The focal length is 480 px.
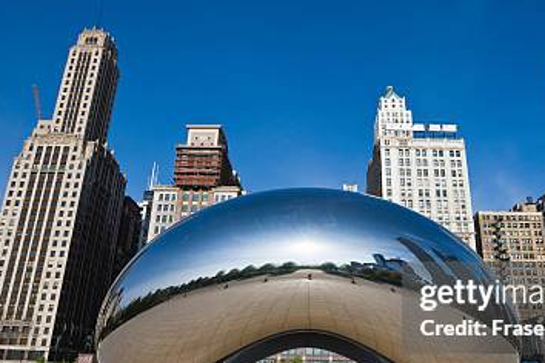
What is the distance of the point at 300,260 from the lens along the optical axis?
11541mm

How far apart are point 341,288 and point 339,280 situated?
0.63 feet

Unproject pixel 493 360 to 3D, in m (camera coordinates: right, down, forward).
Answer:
(5.69, 4.67, 11.76)

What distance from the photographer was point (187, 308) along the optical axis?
11821 millimetres

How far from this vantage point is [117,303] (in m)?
13.0

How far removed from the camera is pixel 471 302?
11.5 metres

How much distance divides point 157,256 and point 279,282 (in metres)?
3.35

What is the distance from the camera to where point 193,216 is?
1375 centimetres

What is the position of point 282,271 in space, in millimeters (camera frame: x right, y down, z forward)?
(263, 2231, 11570)

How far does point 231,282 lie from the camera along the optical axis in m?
11.7

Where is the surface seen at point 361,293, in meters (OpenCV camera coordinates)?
(2.13, 2.73, 11.31)

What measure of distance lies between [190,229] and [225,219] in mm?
995

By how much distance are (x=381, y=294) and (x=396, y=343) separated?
1532 millimetres

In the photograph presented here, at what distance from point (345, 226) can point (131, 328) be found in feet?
19.8

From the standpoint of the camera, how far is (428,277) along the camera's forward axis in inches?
442

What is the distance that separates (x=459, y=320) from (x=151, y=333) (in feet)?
25.1

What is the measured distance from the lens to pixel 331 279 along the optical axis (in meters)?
11.4

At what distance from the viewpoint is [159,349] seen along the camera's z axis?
1250 cm
